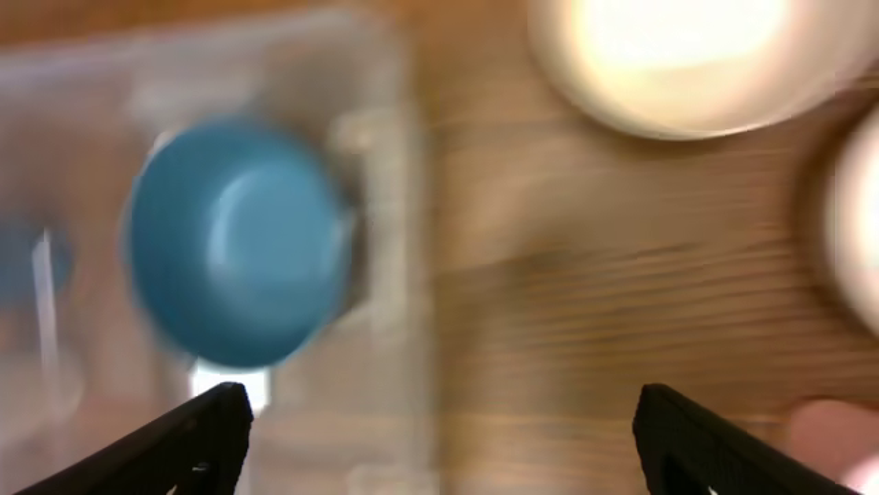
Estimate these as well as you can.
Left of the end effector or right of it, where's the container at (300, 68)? left
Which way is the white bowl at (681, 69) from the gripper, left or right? right
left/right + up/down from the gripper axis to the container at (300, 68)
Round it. 11 cm left, then 5 cm up
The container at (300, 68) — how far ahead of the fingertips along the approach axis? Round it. 31 cm
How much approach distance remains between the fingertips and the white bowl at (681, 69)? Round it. 24 cm
